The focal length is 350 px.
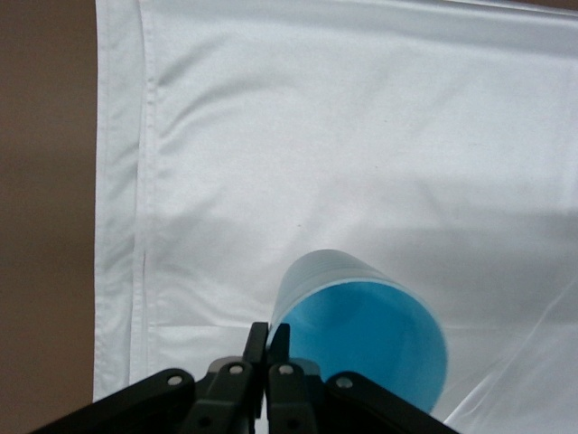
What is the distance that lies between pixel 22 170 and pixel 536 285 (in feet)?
1.89

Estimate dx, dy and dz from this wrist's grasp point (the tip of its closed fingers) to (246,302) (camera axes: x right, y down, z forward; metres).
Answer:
(-0.041, 0.029, 0.226)

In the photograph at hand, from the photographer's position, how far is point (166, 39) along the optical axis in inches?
13.21

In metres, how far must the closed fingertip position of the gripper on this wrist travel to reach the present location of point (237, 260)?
0.22

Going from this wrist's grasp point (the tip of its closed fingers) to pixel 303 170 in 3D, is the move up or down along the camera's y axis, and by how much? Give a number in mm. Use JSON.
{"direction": "up", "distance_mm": 115}

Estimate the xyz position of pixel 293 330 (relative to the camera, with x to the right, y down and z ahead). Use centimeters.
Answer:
(0.1, 6.7, 21.3)

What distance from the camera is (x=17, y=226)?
0.36 meters

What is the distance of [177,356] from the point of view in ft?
1.31

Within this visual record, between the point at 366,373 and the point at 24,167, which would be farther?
the point at 24,167

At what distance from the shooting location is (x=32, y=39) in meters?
0.33

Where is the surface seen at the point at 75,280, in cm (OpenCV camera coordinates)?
(-23.5, 6.5, 37.7)

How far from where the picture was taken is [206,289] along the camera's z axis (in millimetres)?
385

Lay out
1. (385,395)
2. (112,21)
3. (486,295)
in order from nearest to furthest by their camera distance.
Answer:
(385,395)
(112,21)
(486,295)

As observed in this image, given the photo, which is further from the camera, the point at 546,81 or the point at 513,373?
the point at 513,373

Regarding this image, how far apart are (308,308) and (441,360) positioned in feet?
0.31

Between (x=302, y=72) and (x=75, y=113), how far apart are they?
22.9 cm

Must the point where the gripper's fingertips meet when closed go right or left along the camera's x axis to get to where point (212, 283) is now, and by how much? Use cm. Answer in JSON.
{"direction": "left", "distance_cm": 7.7}

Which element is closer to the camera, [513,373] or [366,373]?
[366,373]

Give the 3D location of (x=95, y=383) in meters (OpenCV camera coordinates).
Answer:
(-0.227, 0.188, 0.400)

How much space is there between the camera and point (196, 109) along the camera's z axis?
0.35m

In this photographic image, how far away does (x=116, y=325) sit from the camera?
0.39 m

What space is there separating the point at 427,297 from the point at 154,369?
32.4 cm

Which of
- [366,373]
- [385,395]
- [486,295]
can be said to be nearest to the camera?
[385,395]

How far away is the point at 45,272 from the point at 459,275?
1.500 feet

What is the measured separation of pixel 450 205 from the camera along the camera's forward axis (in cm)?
38.2

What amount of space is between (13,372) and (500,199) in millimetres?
578

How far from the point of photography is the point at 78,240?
1.209 ft
